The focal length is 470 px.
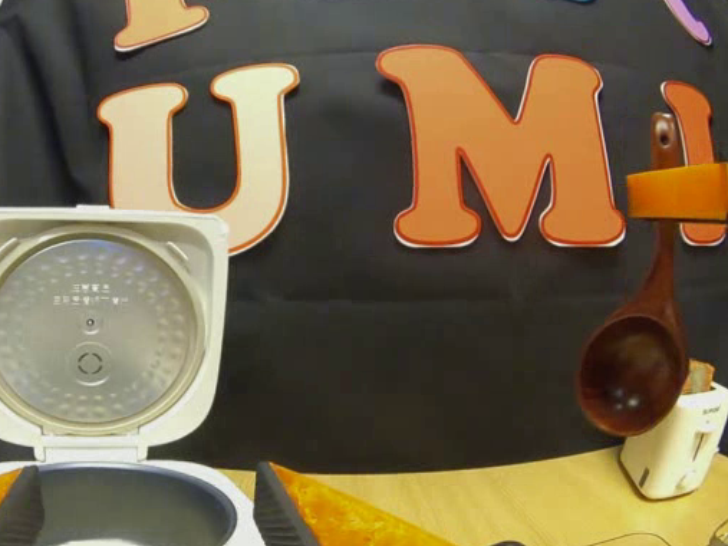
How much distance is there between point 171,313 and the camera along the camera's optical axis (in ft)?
1.26

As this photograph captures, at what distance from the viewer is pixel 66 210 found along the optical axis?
31.6cm

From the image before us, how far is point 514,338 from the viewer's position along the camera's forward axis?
26.04 inches

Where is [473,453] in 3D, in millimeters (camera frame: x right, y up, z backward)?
(213, -322, -714)

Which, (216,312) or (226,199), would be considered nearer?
(216,312)

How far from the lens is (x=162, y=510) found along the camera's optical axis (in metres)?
0.36

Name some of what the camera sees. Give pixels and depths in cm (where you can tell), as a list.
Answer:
- wooden table [490, 505]: 59.7 cm
- spoon [633, 371]
- white chopstick holder [677, 441]

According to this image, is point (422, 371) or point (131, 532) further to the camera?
point (422, 371)

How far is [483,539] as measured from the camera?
1.610ft

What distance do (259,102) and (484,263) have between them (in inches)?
16.05

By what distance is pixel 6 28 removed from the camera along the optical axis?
721 millimetres

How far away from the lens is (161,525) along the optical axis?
0.35 meters

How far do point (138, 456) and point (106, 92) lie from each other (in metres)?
0.69

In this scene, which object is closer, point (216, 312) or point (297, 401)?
point (216, 312)

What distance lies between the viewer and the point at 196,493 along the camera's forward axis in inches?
13.69

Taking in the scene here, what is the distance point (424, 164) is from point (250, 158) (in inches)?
9.63

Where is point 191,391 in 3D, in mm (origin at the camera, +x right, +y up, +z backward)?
(-157, -130, -403)

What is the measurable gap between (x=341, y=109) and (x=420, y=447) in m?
0.58
